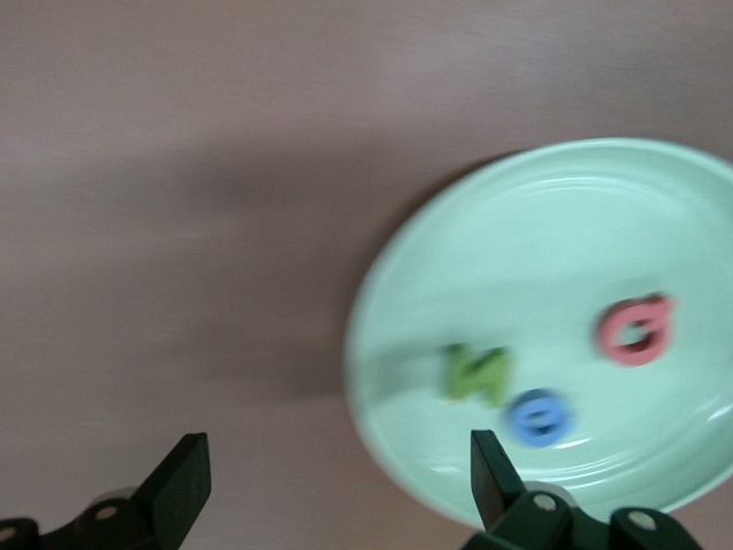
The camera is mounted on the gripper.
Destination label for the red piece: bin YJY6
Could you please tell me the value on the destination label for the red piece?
Bin YJY6
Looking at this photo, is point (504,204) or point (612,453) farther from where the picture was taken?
Point (612,453)
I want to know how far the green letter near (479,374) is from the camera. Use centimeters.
21.8 centimeters
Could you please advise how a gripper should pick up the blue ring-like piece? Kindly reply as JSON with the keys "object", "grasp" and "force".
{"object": "blue ring-like piece", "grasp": "pinch it by its outer edges from above", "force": "gentle"}
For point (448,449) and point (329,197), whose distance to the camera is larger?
Point (448,449)
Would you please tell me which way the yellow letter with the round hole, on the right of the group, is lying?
The piece with the round hole on the right is actually red or pinkish, not yellow, and it is lying flat.
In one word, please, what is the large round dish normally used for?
Serving
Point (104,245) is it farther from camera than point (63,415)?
No
